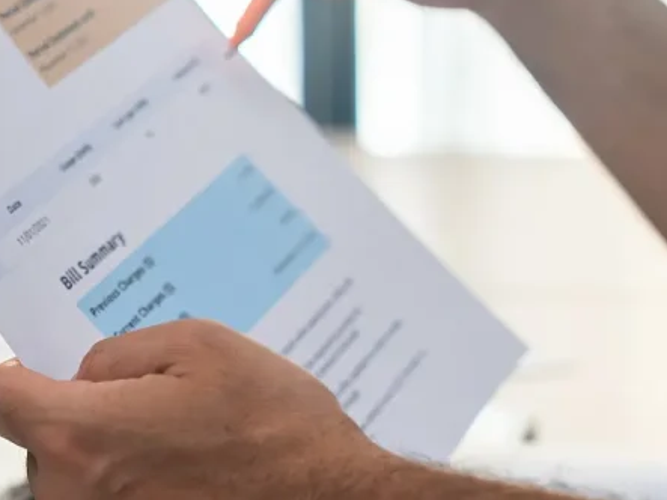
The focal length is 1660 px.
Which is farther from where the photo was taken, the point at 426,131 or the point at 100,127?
the point at 426,131

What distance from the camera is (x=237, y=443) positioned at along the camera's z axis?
0.54 m

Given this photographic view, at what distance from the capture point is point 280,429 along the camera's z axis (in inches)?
21.5

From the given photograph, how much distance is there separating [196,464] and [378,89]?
7.08 ft

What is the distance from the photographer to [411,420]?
2.18ft

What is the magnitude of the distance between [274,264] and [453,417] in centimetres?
10

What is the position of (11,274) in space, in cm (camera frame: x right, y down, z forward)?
(-11, 1, 57)

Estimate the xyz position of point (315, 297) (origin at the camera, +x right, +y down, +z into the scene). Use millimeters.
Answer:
(-7, 19, 665)

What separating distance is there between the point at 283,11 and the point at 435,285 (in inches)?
79.9

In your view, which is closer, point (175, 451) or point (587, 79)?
point (175, 451)

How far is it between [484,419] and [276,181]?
0.83 ft

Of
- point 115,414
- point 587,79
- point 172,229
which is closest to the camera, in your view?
point 115,414

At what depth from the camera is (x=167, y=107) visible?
25.8 inches

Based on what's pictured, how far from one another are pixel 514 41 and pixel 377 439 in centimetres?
33

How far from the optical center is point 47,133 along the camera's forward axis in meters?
0.60

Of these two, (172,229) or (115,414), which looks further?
(172,229)

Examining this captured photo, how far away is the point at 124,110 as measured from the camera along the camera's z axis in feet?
2.09

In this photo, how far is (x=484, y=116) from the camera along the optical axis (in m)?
2.61

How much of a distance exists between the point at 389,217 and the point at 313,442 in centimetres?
19

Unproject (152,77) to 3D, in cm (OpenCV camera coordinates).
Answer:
(-7, -7, 66)

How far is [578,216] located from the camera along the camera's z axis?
1.56 m

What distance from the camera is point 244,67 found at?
697 mm

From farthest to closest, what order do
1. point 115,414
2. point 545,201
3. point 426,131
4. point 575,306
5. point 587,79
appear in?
point 426,131, point 545,201, point 575,306, point 587,79, point 115,414
